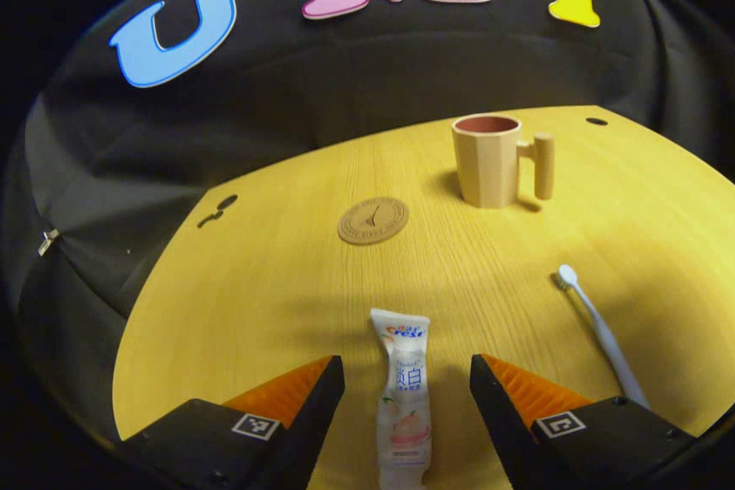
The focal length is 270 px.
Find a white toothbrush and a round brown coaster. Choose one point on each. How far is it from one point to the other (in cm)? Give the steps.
White toothbrush: pixel (602, 331), depth ≈ 16.3 cm
Round brown coaster: pixel (373, 221), depth ≈ 33.6 cm
Difference across the image ≈ 22.3 cm
Depth difference = 33.6 − 16.3 = 17.3 cm
Straight-line distance = √(difference across the image² + depth difference²) = √(22.3² + 17.3²) = 28.2 cm
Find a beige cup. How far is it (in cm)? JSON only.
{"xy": [490, 158], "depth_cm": 25.3}
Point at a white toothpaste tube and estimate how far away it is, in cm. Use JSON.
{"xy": [403, 404], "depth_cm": 14.7}
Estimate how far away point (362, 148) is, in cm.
51.0
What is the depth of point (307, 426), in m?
0.08
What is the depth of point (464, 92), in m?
0.48
